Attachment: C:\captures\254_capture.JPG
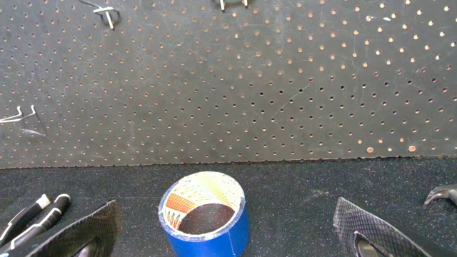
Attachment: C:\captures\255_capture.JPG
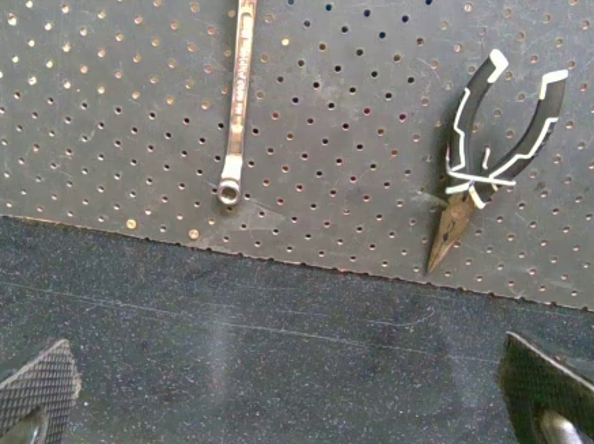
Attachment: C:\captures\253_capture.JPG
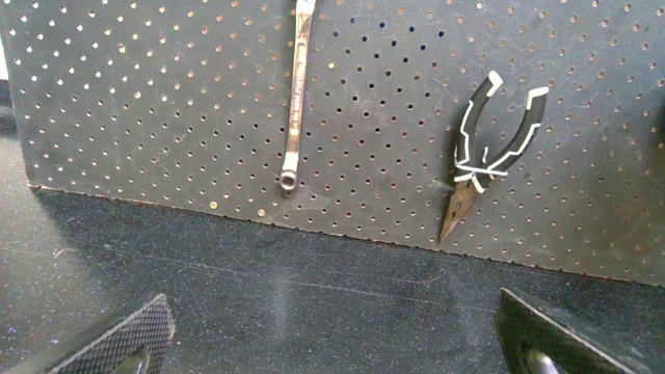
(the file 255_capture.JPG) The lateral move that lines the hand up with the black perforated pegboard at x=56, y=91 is 182 mm to the left.
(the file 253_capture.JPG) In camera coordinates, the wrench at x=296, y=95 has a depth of 309 mm.
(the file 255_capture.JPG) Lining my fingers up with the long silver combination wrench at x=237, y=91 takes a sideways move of 44 mm to the left.
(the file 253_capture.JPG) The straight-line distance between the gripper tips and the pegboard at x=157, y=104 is 306 mm.
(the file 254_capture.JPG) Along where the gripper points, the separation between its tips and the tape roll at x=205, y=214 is 130 mm.
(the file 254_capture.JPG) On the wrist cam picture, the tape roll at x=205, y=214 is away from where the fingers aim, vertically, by 153 mm down.
